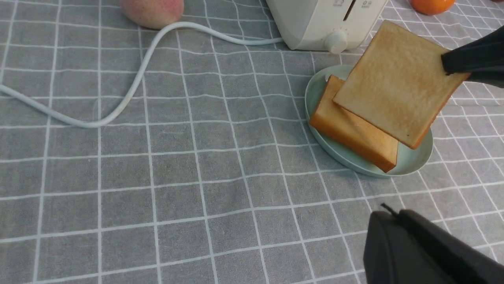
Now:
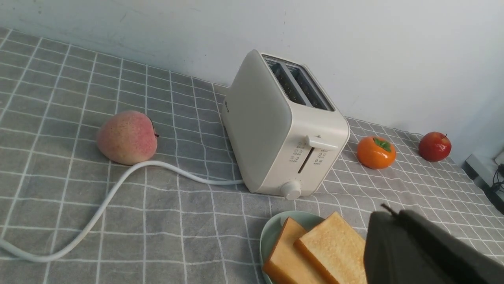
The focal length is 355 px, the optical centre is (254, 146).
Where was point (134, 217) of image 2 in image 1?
[174, 82]
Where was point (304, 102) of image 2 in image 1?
out of view
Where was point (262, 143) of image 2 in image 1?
out of view
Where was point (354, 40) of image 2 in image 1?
out of view
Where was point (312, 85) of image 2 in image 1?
out of view
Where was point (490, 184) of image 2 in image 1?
out of view
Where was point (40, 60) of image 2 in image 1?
out of view
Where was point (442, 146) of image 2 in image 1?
out of view
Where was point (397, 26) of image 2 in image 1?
out of view
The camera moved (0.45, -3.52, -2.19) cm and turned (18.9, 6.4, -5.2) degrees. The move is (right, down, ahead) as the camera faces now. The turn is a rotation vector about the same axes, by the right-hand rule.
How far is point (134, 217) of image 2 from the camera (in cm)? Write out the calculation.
In image 1: (174, 82)
Lens distortion: small
Corrected for the turn = (174, 82) rotated by (-18.9, -6.4, 5.2) degrees = (133, 191)
Shift in y = 191 - 217 = -26 px
Pixels from centre = 191 - 146 = 45 px
Depth = (focal length · move down - pixels from centre · move ahead) / shift = (355 · (-3.52) - 45 · (-2.19)) / (-26) = (-1249.6 - (-98.55)) / (-26) = -1151.05 / (-26) = 44.3 cm
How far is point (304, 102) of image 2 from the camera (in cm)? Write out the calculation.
In image 1: out of view, so can't triangulate
Depth by eye ≈ 53.2 cm
